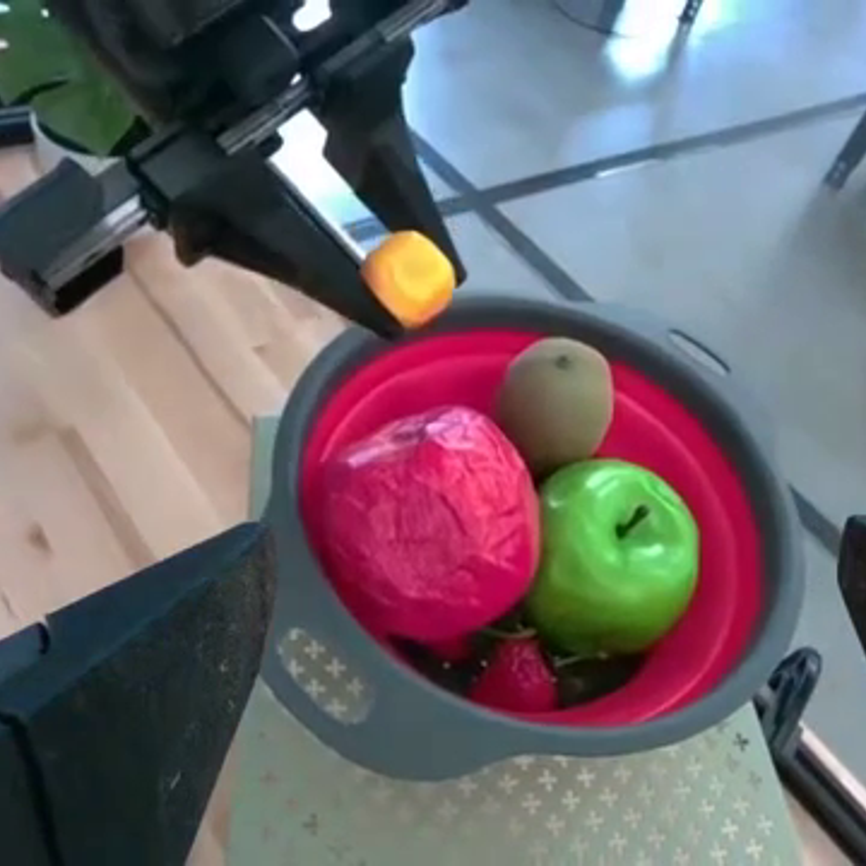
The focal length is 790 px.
**Question:** Would pulling the green apple to the left bring it closer to the centre of the photo?
Options: no | yes
**Answer:** yes

**Question:** After a quarter turn clockwise of the image, which of the kiwi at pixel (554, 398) or the green apple lies closer to the right edge?
Options: the kiwi | the green apple
**Answer:** the kiwi

**Question:** To move the green apple farther from the middle of the picture, which way would it have to go, right or left?
Options: right | left
**Answer:** right

